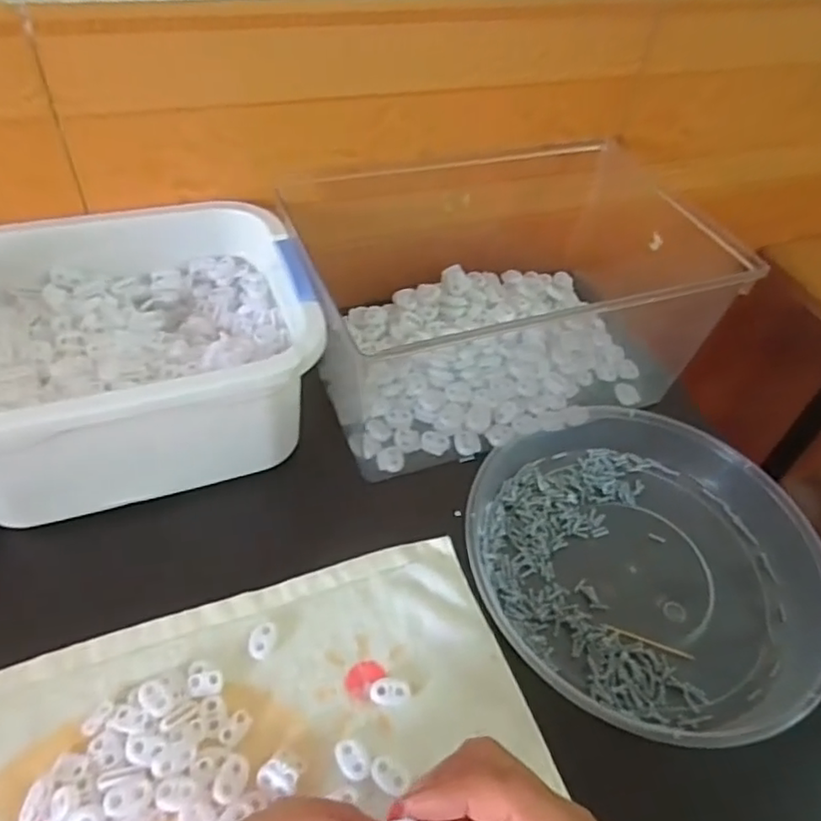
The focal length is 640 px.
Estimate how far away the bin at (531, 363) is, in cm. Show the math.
Edges: (323, 382), (767, 267)
True span ≈ 37.8 cm
Apparent span = √((767 - 323)² + (382 - 267)²) = 459 px
Depth = focal length × true span / apparent span = 640 × 37.8 / 459 = 52.7 cm
